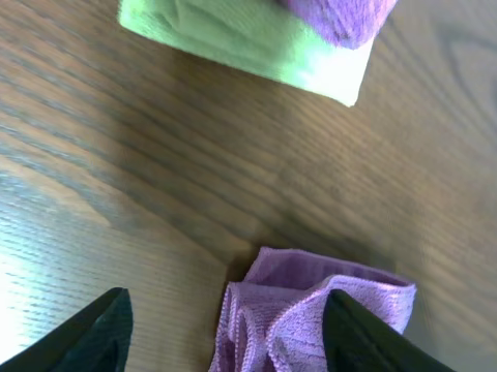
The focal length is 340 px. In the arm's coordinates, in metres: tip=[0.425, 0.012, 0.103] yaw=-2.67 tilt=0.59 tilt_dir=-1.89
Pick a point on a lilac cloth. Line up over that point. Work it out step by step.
Lilac cloth: at (270, 320)
Spot straight below the gripper: (139, 234)
Offset right in the picture: about 0.064 m
Offset up in the picture: about -0.047 m
Picture right, in the arm's axes = (cos(yaw), sin(yaw)) = (cos(-2.67), sin(-2.67)) = (-0.891, -0.454)
Picture up, in the arm's axes = (-sin(yaw), cos(yaw)) = (0.454, -0.891)
Move = offset right * picture right + offset up * picture up = 0.064 * (-0.891, -0.454) + (-0.047) * (0.454, -0.891) = (-0.078, 0.013) m
Target = tip + move = (0.425, 0.012) + (-0.078, 0.013) = (0.347, 0.025) m
Distance to move = sqrt((-0.078)^2 + 0.013^2) = 0.079 m
Lined up before the move (within 0.02 m)? 0.079 >= 0.02, so no
